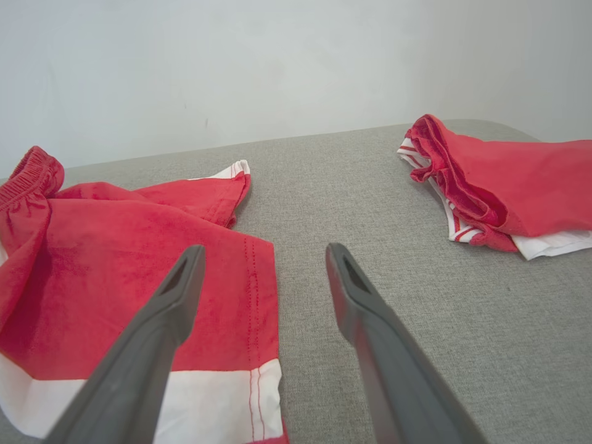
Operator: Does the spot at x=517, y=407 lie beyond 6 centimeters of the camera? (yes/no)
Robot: Yes.
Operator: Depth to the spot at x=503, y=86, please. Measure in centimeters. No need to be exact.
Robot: It's 60 centimeters away.
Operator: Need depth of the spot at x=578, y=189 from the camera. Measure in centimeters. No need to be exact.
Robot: I'd estimate 24 centimeters.
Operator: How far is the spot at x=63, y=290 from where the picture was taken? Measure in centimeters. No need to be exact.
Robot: 19 centimeters or so.
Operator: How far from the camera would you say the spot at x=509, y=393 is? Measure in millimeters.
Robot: Roughly 151 millimeters from the viewpoint.
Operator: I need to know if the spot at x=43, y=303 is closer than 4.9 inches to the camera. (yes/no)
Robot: No.
